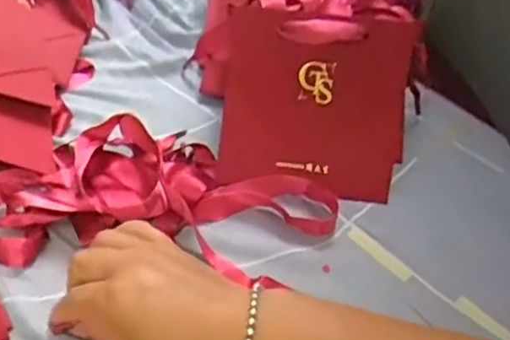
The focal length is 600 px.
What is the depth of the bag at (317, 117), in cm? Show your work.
Edge pixels: (223, 99), (403, 117)
Actual span ≈ 14.6 cm
Apparent span = sqrt((403 - 223)^2 + (117 - 99)^2) = 181 px
Distance = focal length * actual span / apparent span = 600 * 14.6 / 181 = 48.4 cm
